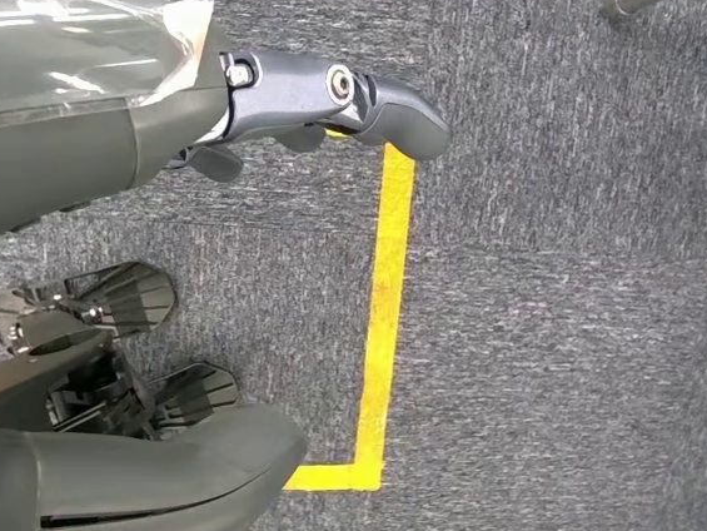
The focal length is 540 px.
Looking at this photo, what's the depth of the spot at (477, 477)? (in inches) Just the number.
Answer: 31.8
Roughly how much farther back than the spot at (338, 148) is the spot at (584, 324)? (in inches) Just the number.
Answer: 6.1
Please tell me whether the spot at (577, 496) or the spot at (458, 44) is farther from the camera.
Answer: spot at (577, 496)
Calculate the distance from the spot at (584, 502) to the spot at (526, 53). (in inches) Just the number.
Answer: 27.2
distance from the spot at (577, 496) to the spot at (338, 148)? (in inches) Just the number.
Answer: 26.3
